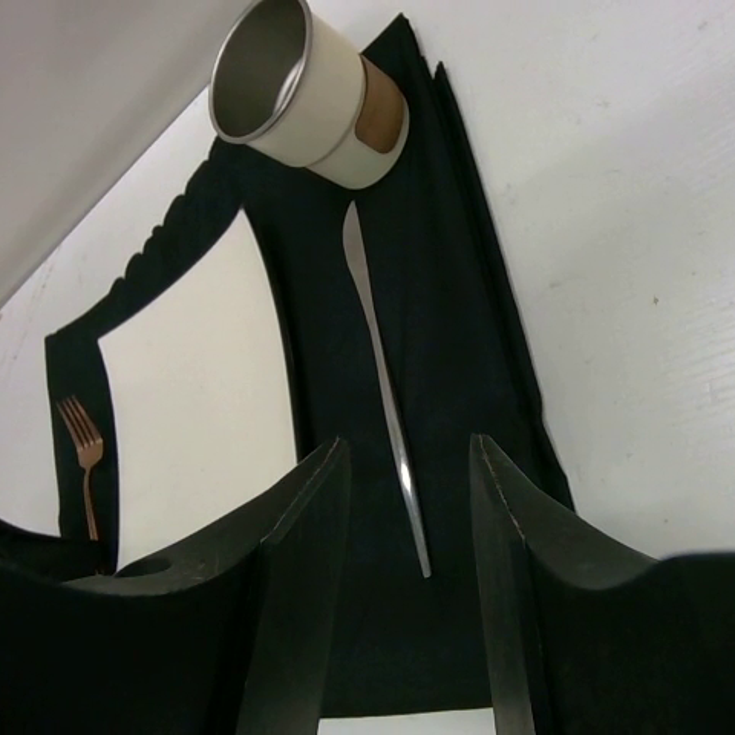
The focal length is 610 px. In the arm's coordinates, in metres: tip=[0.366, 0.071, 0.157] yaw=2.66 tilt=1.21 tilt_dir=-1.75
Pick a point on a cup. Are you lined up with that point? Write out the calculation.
Cup: pixel (296, 95)
Where the gripper would land if lowered vertically: (615, 473)
Error right in the picture ≈ -0.097 m
Error up in the picture ≈ 0.169 m
Picture right, in the arm's axes = (cos(yaw), sin(yaw)) = (cos(2.66), sin(2.66)) = (-0.886, 0.463)
Picture up, in the arm's axes = (-sin(yaw), cos(yaw)) = (-0.463, -0.886)
Move = error right * picture right + error up * picture up = -0.097 * (-0.886, 0.463) + 0.169 * (-0.463, -0.886) = (0.008, -0.195) m
Goal = tip + move = (0.366, 0.071) + (0.008, -0.195) = (0.374, -0.124) m
Distance to move = sqrt(0.008^2 + (-0.195)^2) = 0.195 m
Lined up (within 0.02 m)? 0.195 >= 0.02, so no
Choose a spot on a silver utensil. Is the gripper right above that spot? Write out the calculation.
Silver utensil: pixel (354, 248)
Where the gripper would land if lowered vertically: (615, 473)
Error right in the picture ≈ -0.138 m
Error up in the picture ≈ 0.133 m
Picture right, in the arm's axes = (cos(yaw), sin(yaw)) = (cos(2.66), sin(2.66)) = (-0.886, 0.463)
Picture up, in the arm's axes = (-sin(yaw), cos(yaw)) = (-0.463, -0.886)
Move = error right * picture right + error up * picture up = -0.138 * (-0.886, 0.463) + 0.133 * (-0.463, -0.886) = (0.061, -0.182) m
Goal = tip + move = (0.366, 0.071) + (0.061, -0.182) = (0.427, -0.111) m
Distance to move = sqrt(0.061^2 + (-0.182)^2) = 0.192 m
Lined up (within 0.02 m)? 0.192 >= 0.02, so no
